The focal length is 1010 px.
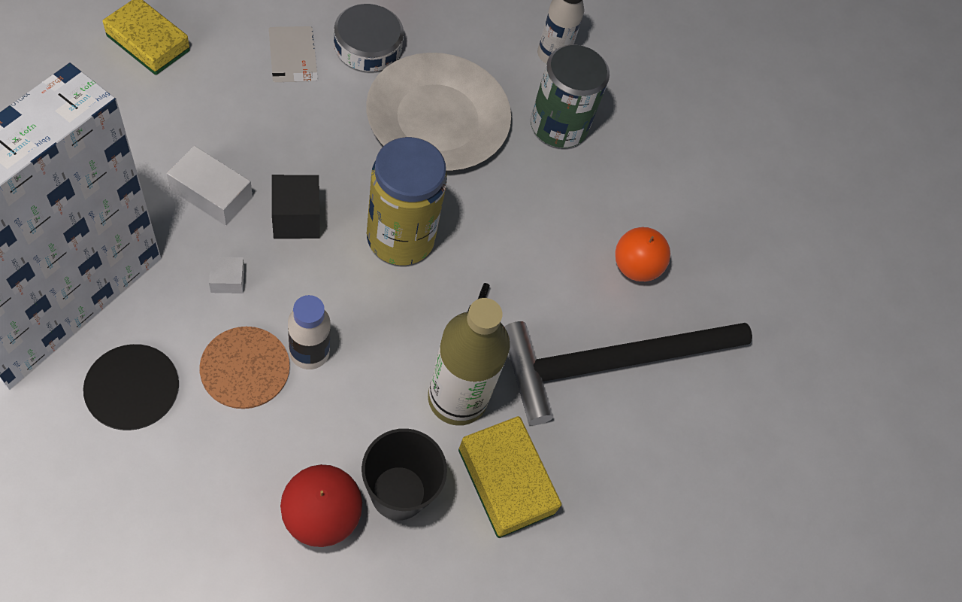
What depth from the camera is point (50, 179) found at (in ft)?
2.78

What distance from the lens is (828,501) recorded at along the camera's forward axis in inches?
42.44

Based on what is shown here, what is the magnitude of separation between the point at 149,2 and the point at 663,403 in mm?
790

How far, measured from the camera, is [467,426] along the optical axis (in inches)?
41.67

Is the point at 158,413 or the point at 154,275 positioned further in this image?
the point at 154,275

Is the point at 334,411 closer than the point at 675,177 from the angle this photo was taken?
Yes

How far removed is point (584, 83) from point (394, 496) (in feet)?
1.66

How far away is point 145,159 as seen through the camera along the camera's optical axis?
114.9cm

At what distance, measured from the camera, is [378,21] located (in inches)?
48.96

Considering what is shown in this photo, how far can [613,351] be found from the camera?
109.4 centimetres

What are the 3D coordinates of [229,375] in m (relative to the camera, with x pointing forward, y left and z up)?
(1.043, 0.259, -0.076)

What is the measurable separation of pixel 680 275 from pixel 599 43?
34.9 cm

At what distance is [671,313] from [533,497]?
292 millimetres

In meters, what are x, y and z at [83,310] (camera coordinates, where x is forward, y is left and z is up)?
(1.027, 0.404, -0.010)

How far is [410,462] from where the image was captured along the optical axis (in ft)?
3.32

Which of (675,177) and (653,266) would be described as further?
(675,177)

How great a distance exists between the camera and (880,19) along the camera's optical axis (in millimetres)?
1420
